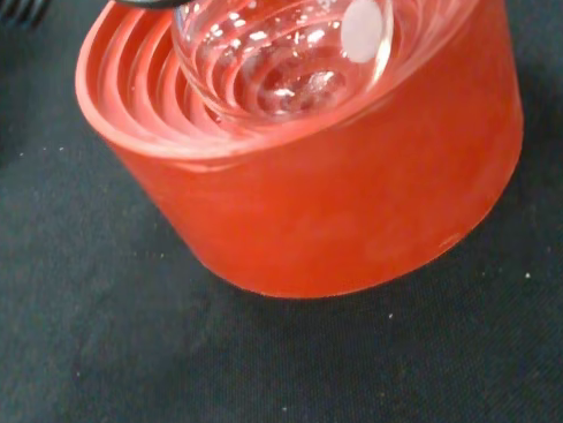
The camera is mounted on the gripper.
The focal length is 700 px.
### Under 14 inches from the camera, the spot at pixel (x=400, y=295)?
yes

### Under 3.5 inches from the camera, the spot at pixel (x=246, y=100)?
no

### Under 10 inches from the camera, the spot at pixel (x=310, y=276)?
yes

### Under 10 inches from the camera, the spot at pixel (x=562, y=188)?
yes

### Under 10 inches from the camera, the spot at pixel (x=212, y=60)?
yes

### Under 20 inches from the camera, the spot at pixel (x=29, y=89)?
yes

